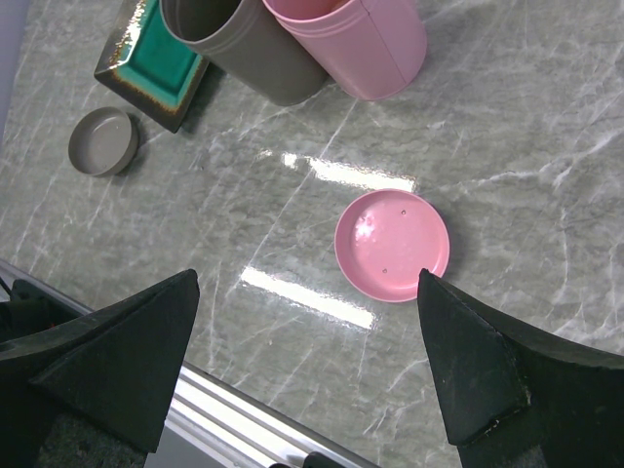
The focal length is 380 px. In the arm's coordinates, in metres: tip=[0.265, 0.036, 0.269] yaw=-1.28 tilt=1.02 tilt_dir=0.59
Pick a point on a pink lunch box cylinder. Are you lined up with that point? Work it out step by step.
Pink lunch box cylinder: at (369, 43)
Spot straight below the gripper: (429, 267)
Offset right in the image ≈ -0.025 m
Offset up in the image ≈ 0.185 m
Image right, in the arm's axes = (cos(yaw), sin(yaw)) = (cos(-1.28), sin(-1.28)) = (0.287, -0.958)
Image up, in the arm's axes = (-sin(yaw), cos(yaw)) = (0.958, 0.287)
Move = offset right × image right + offset up × image up = -0.025 × (0.287, -0.958) + 0.185 × (0.958, 0.287) = (0.170, 0.077) m
New position = tip + move = (0.265, 0.036) + (0.170, 0.077) = (0.435, 0.113) m
Length of the move = √(0.170² + 0.077²) = 0.187 m
Lined up (within 0.02 m)? 0.187 ≥ 0.02, so no
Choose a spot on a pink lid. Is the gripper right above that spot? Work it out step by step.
Pink lid: at (391, 234)
Spot straight below the gripper: (429, 267)
Offset right in the image ≈ -0.035 m
Offset up in the image ≈ 0.033 m
Image right, in the arm's axes = (cos(yaw), sin(yaw)) = (cos(-1.28), sin(-1.28)) = (0.287, -0.958)
Image up, in the arm's axes = (-sin(yaw), cos(yaw)) = (0.958, 0.287)
Move = offset right × image right + offset up × image up = -0.035 × (0.287, -0.958) + 0.033 × (0.958, 0.287) = (0.022, 0.043) m
New position = tip + move = (0.265, 0.036) + (0.022, 0.043) = (0.287, 0.079) m
Length of the move = √(0.022² + 0.043²) = 0.048 m
Lined up (within 0.02 m)? 0.048 ≥ 0.02, so no
